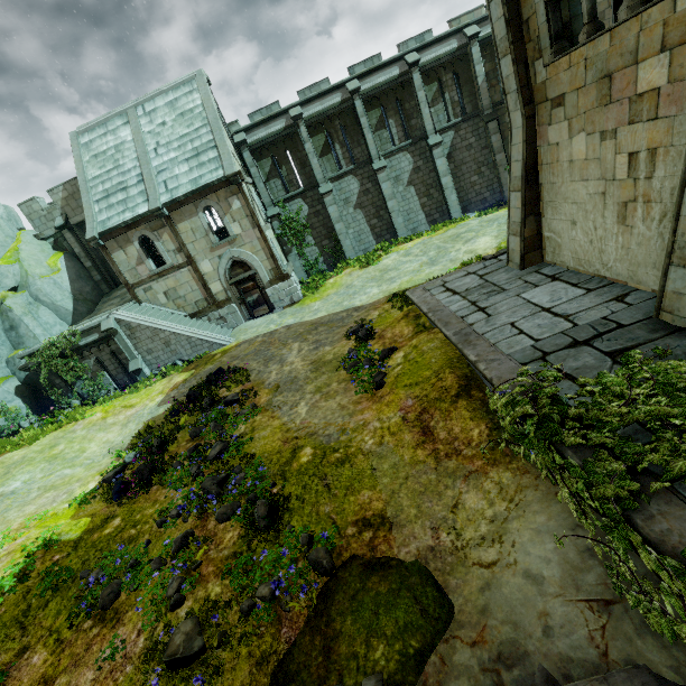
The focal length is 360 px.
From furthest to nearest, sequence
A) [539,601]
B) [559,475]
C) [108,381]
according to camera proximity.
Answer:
[108,381] > [559,475] > [539,601]

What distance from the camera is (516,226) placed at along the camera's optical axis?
31.7ft

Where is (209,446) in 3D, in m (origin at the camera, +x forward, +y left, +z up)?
(10.11, 3.78, -2.92)

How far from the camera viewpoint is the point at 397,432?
765 cm

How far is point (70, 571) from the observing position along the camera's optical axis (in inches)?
295

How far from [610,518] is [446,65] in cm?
2587

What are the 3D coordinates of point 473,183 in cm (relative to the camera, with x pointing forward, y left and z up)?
(2363, -860, 1054)

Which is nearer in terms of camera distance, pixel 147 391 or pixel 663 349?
pixel 663 349

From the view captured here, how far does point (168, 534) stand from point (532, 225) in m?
11.4

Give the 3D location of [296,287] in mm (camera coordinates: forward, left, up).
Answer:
(20516, 2668, 3199)

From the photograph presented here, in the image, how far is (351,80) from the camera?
21.2 meters

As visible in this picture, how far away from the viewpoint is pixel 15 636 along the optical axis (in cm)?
645

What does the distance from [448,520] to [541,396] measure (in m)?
2.36

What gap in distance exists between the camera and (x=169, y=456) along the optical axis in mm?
10477

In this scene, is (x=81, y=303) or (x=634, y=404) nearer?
(x=634, y=404)

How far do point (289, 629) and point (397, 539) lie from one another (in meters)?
1.92

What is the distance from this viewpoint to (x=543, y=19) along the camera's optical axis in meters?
7.25

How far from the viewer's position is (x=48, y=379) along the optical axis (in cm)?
1950

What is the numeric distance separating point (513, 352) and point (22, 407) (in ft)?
82.7

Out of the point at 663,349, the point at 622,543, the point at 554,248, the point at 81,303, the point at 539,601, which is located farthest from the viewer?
the point at 81,303

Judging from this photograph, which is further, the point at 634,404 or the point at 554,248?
the point at 554,248

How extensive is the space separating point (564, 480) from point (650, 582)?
1.24m

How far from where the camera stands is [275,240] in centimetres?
2296
